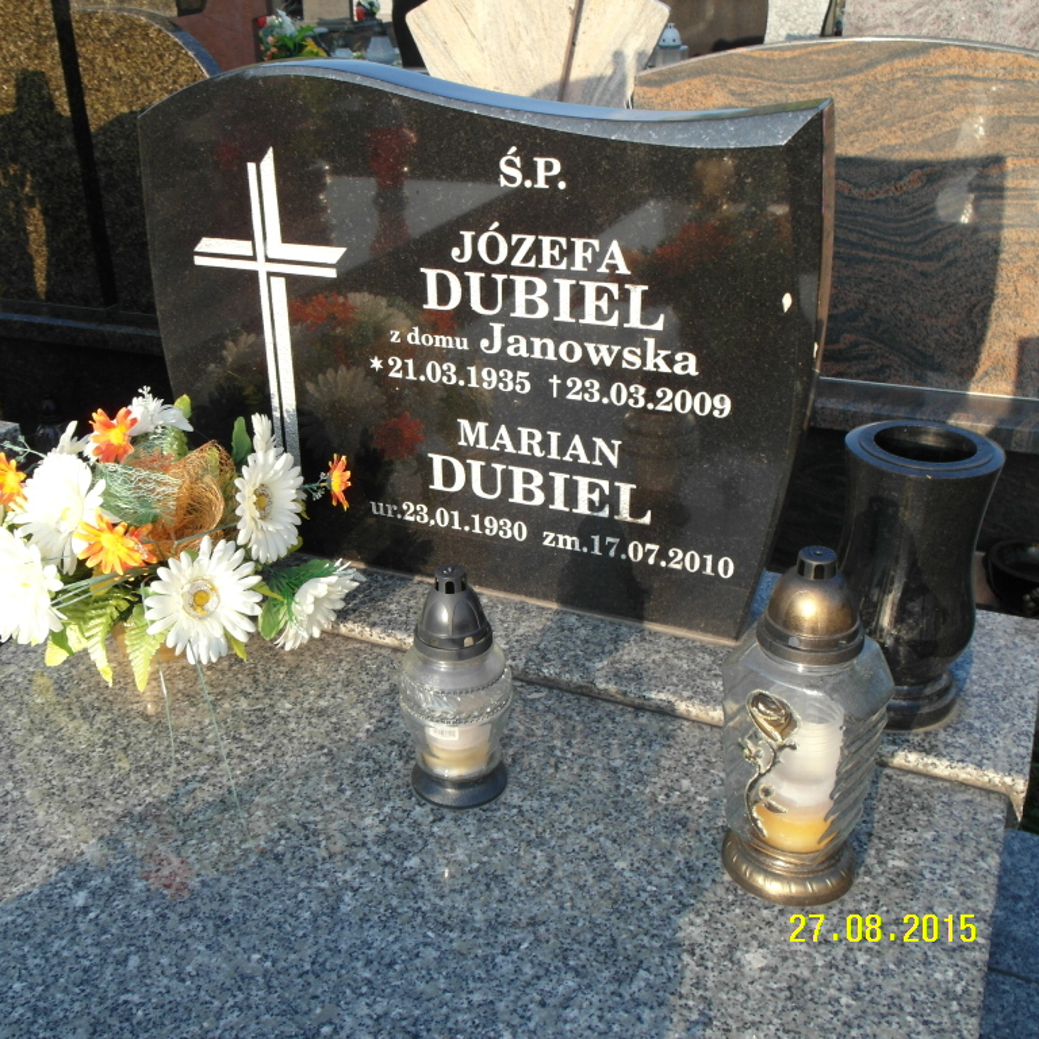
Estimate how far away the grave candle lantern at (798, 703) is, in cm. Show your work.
Edge pixels: (811, 546), (806, 905)
Real size ≈ 29.2 cm
Apparent size = √((811 - 806)² + (905 - 546)²) = 359 px
Focal length ≈ 1200 px
Distance from the camera = focal length × real size / apparent size = 1200 × 29.2 / 359 = 97.6 cm
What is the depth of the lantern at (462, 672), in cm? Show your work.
Edge pixels: (454, 565), (454, 807)
Real size ≈ 22.6 cm
Apparent size = 807 - 565 = 242 px
Distance from the camera = focal length × real size / apparent size = 1200 × 22.6 / 242 = 112.1 cm
